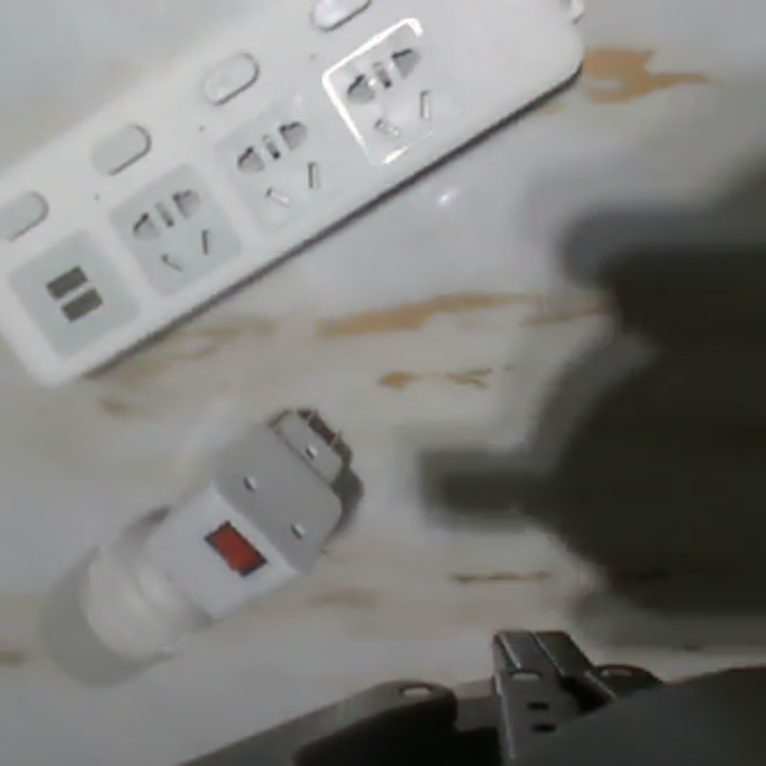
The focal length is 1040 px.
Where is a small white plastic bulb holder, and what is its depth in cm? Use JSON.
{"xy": [231, 544], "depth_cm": 32.0}
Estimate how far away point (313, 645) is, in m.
0.410
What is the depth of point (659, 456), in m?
0.382
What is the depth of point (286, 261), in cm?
37.3
